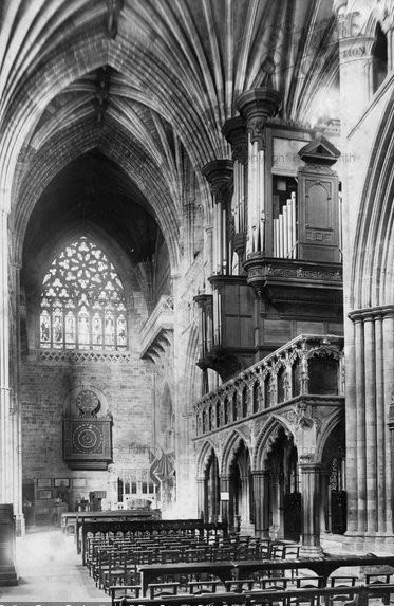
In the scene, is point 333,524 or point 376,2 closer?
point 376,2

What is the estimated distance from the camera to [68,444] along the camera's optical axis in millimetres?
39660

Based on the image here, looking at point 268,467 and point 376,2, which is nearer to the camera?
point 376,2

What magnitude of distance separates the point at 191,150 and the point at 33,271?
1604 cm

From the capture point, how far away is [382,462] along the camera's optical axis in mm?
14515

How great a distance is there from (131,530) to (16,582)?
5741mm

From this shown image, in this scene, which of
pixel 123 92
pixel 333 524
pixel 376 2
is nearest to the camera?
pixel 376 2

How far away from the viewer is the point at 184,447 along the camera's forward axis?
3281 cm

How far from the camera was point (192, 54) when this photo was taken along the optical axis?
2691 centimetres

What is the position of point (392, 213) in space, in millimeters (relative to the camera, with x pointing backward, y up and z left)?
(-15099, 1554, -3383)

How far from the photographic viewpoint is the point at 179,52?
2703 centimetres

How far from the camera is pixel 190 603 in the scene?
7390 millimetres

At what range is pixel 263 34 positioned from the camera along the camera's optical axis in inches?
1002

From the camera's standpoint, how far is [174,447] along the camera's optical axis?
113ft

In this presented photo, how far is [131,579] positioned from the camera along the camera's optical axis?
12.7 m

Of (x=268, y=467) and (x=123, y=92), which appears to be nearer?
(x=268, y=467)

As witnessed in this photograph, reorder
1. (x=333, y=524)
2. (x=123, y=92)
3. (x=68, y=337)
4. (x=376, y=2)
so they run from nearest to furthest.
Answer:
(x=376, y=2) < (x=333, y=524) < (x=123, y=92) < (x=68, y=337)

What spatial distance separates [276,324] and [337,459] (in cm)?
387

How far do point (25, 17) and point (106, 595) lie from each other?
689 inches

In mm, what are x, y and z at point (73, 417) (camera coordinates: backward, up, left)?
(-40373, -5273, 5712)

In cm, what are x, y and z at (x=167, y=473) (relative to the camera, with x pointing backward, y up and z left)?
(-3691, -718, 125)

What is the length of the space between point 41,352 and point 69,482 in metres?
6.22

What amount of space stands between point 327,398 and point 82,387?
85.5ft
